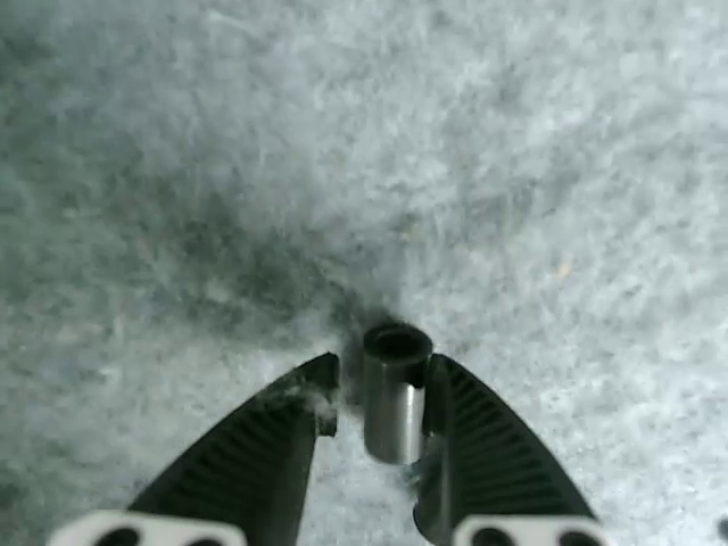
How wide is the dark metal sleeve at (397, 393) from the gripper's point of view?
1.4 cm
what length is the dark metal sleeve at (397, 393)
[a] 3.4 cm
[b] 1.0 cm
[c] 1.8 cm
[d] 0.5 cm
a
